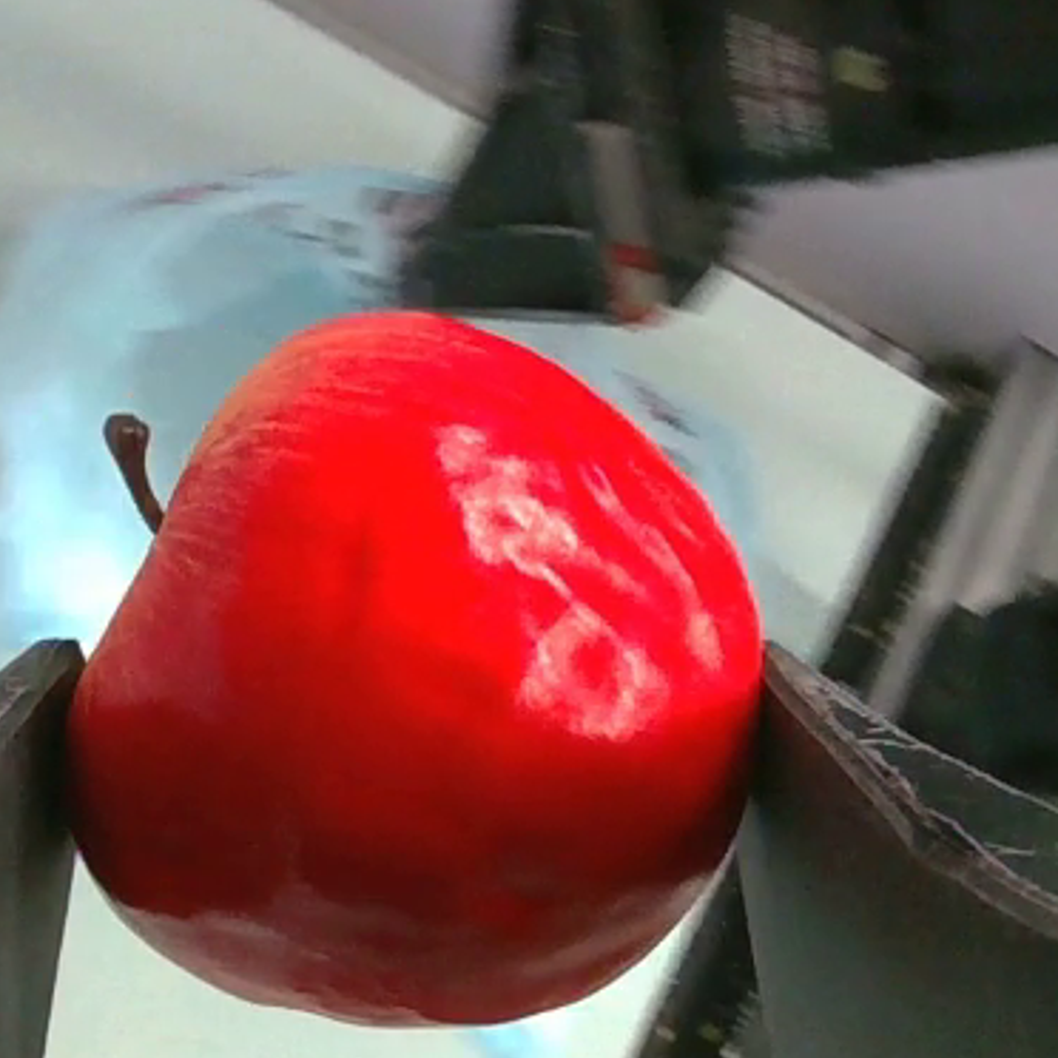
Query: For someone looking through this camera's viewfinder, is the light-blue plastic bag seen at column 166, row 277 on their right or left?
Result: left
Query: Suppose the picture is shown in a mirror. Does the light-blue plastic bag seen at column 166, row 277 then appear on the left?
Result: no
